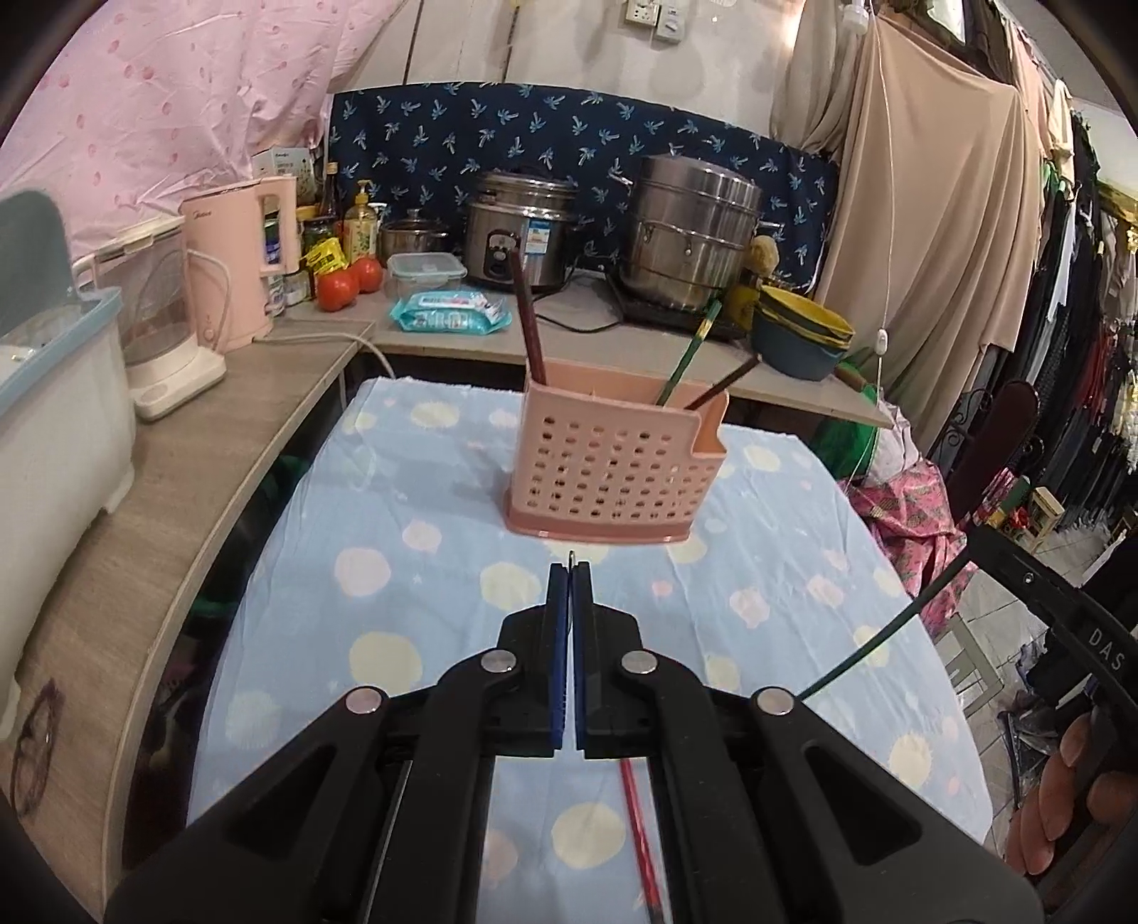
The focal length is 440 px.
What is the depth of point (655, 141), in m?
0.902
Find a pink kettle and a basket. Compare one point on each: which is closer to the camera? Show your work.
Pink kettle: pixel (219, 277), depth ~ 40.5 cm
Basket: pixel (606, 466), depth ~ 35.3 cm
Compare the depths: 35.3 < 40.5
Closer: basket
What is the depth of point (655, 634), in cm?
32.6
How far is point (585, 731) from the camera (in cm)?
6.6
